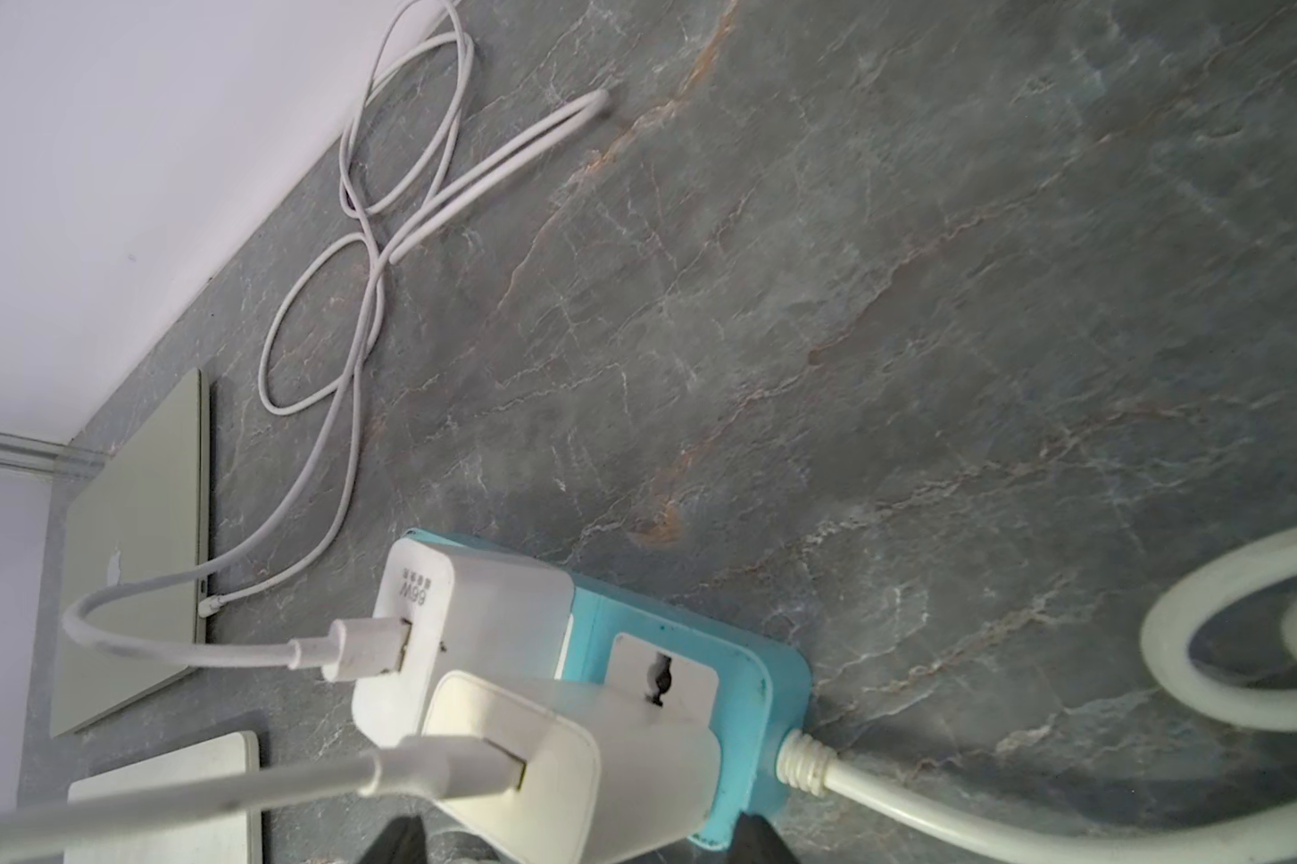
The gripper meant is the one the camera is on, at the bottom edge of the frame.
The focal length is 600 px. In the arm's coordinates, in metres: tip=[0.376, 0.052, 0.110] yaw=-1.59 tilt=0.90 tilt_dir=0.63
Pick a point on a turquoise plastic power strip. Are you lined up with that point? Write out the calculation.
Turquoise plastic power strip: at (760, 668)
Where the gripper would land if it went straight down: (741, 787)
Offset right in the picture ≈ 0.006 m
Offset up in the picture ≈ 0.027 m
Picture right, in the arm's axes = (cos(yaw), sin(yaw)) = (cos(-1.59), sin(-1.59)) = (-0.019, -1.000)
Picture up, in the arm's axes = (-sin(yaw), cos(yaw)) = (1.000, -0.019)
Move = offset right × picture right + offset up × picture up = 0.006 × (-0.019, -1.000) + 0.027 × (1.000, -0.019) = (0.027, -0.007) m
Goal = tip + move = (0.376, 0.052) + (0.027, -0.007) = (0.403, 0.045) m
Distance to move = √(0.027² + (-0.007)²) = 0.028 m
Lined up (within 0.02 m)? 0.028 ≥ 0.02, so no
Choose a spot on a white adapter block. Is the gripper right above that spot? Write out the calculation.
White adapter block: at (486, 604)
Where the gripper would land if it went straight down: (741, 787)
Offset right in the picture ≈ -0.050 m
Offset up in the picture ≈ 0.041 m
Picture right, in the arm's axes = (cos(yaw), sin(yaw)) = (cos(-1.59), sin(-1.59)) = (-0.019, -1.000)
Picture up, in the arm's axes = (-sin(yaw), cos(yaw)) = (1.000, -0.019)
Move = offset right × picture right + offset up × picture up = -0.050 × (-0.019, -1.000) + 0.041 × (1.000, -0.019) = (0.042, 0.049) m
Goal = tip + move = (0.376, 0.052) + (0.042, 0.049) = (0.418, 0.101) m
Distance to move = √(0.042² + 0.049²) = 0.065 m
Lined up (within 0.02 m)? 0.065 ≥ 0.02, so no
